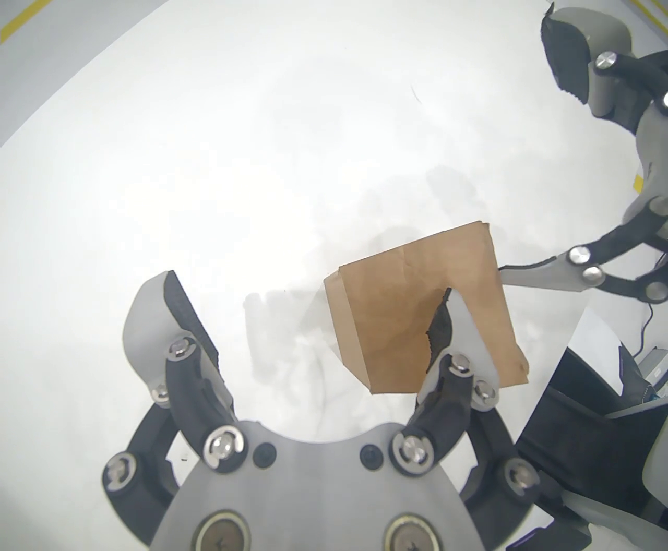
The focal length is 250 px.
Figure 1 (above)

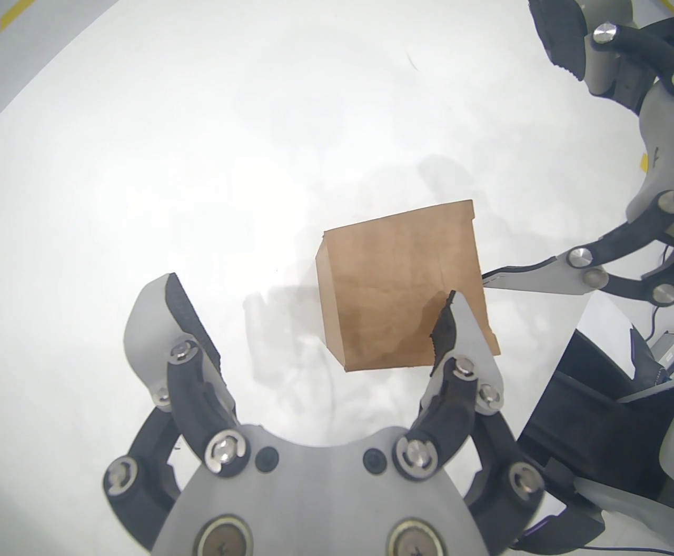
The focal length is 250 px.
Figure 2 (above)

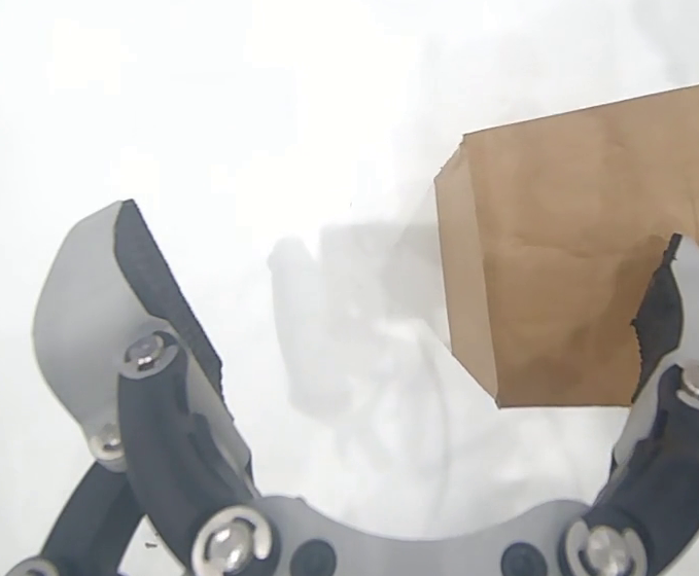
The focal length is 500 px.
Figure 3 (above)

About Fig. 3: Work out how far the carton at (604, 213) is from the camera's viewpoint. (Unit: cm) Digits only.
12.6

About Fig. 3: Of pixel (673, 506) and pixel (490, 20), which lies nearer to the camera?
pixel (673, 506)

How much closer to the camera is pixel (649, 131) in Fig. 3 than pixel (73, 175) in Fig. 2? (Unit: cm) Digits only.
8.7

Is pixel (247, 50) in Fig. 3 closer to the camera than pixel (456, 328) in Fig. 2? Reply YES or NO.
NO.

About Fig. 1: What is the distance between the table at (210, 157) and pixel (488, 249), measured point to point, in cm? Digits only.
24.4

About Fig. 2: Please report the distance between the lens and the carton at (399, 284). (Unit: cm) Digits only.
13.3

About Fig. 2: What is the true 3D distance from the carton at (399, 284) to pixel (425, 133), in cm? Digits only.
20.2

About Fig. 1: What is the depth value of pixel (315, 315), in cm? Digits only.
23.1

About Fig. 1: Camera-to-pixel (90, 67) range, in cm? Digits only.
23.1

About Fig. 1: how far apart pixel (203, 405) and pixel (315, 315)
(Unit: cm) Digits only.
16.5

